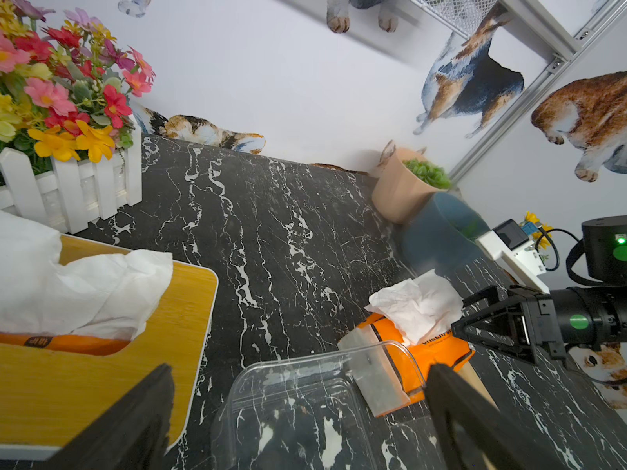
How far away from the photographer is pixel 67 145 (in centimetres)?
20.4

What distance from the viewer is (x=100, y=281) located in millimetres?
162

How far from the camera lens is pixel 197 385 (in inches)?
10.31

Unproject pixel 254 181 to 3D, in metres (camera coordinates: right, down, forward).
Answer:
(-0.114, -0.097, 0.500)

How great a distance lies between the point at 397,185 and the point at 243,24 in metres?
0.393

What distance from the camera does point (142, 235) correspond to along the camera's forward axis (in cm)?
33.1

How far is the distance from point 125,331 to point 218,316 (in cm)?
13.9

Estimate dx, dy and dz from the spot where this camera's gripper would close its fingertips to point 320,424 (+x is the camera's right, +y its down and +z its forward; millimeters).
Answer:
(10, 145, 195)

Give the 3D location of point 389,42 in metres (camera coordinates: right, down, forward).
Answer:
(0.147, -0.351, 0.510)

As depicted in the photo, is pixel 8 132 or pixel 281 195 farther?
pixel 281 195

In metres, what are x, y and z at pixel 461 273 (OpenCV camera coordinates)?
(0.340, 0.082, 0.621)

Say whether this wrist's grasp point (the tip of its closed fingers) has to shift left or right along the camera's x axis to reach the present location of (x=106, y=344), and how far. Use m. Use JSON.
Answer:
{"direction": "left", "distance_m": 0.136}

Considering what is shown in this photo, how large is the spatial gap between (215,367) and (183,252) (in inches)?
5.72

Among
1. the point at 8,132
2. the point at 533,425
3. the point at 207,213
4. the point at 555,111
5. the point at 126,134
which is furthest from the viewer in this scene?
the point at 555,111

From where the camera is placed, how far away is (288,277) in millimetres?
394

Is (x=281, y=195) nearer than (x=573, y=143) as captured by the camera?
Yes

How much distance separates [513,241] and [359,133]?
0.417m

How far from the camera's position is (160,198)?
38.0 cm

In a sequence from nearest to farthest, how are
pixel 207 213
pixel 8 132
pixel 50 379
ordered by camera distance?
1. pixel 50 379
2. pixel 8 132
3. pixel 207 213

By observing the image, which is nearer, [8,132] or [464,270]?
[8,132]

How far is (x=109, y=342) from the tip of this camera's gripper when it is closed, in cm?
15.6

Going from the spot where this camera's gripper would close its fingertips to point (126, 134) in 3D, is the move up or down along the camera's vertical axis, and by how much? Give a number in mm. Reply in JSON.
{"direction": "up", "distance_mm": 144}

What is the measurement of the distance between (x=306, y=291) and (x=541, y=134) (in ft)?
2.471

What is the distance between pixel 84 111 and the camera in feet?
0.698

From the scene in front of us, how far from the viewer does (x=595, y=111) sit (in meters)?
0.622

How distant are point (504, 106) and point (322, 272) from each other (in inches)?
27.88

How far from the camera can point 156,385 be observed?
0.267 feet
